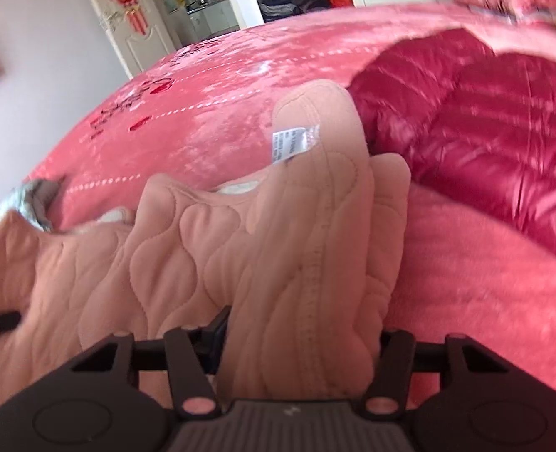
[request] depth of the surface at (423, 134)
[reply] 21.7 cm
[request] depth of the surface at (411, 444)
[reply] 4.2 cm
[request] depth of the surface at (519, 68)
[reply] 21.4 cm
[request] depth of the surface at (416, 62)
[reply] 26.8 cm
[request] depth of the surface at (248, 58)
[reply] 64.8 cm
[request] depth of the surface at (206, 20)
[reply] 461.5 cm
